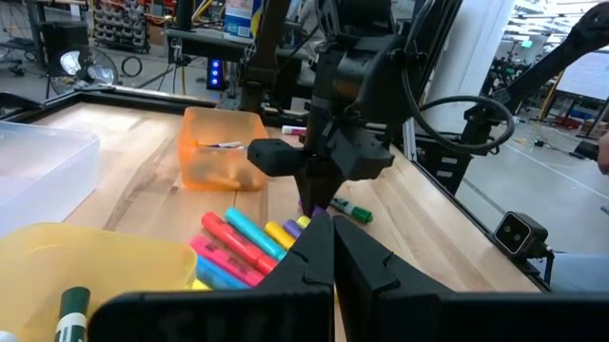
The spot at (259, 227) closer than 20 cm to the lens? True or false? False.
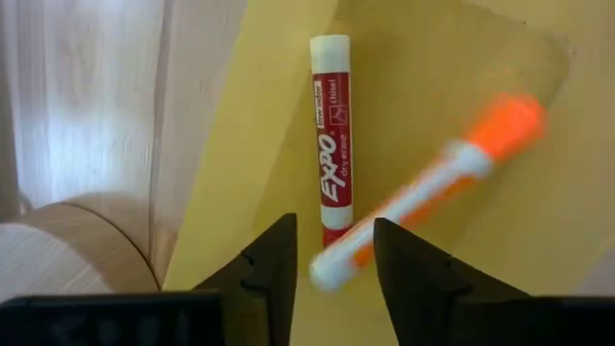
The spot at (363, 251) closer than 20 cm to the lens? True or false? True.
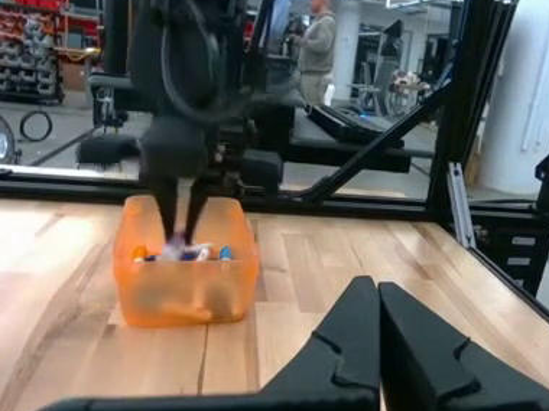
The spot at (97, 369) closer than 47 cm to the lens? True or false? True.
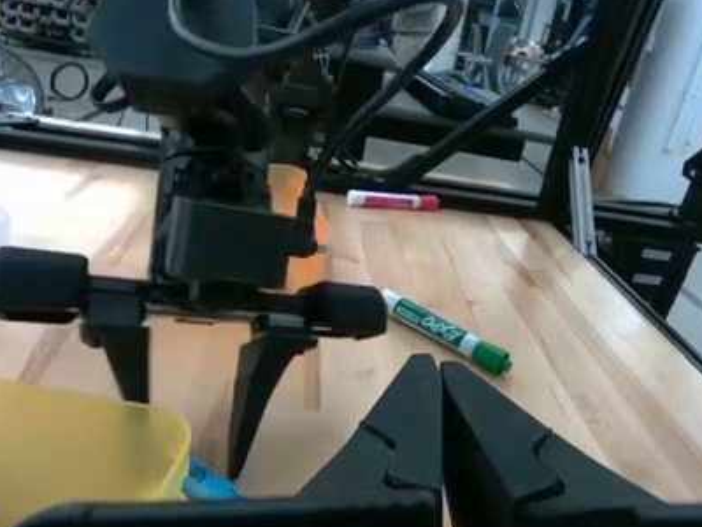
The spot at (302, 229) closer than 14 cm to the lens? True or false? False.
